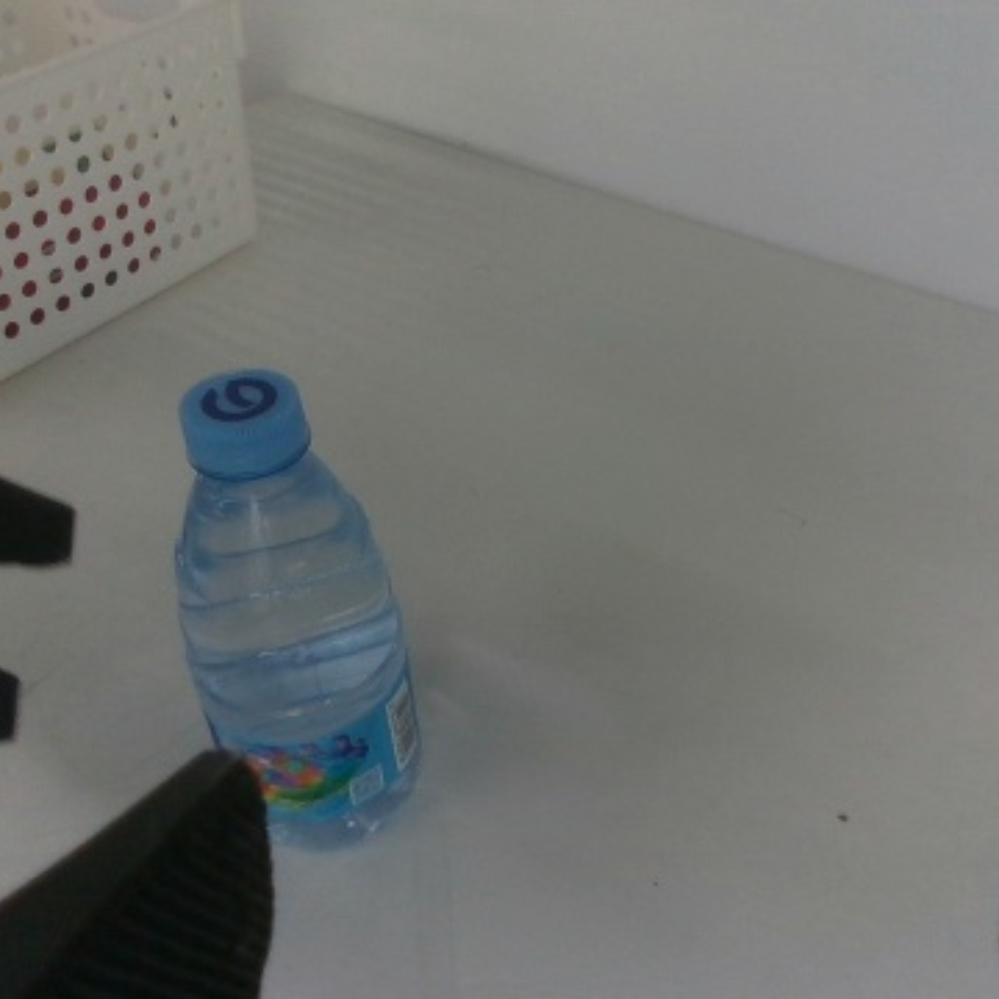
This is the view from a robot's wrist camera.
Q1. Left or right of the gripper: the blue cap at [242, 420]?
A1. Left.

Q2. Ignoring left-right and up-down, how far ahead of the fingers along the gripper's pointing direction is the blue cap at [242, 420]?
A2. 19.9 cm.

